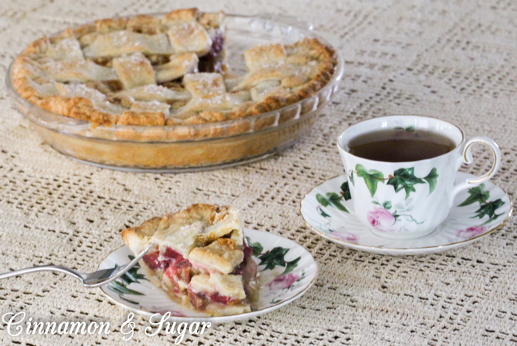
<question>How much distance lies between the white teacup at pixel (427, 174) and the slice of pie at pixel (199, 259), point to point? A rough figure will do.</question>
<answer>0.16 metres</answer>
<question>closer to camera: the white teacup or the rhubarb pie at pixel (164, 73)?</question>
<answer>The white teacup</answer>
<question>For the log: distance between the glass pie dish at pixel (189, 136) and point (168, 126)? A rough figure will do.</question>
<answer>0.02 metres</answer>
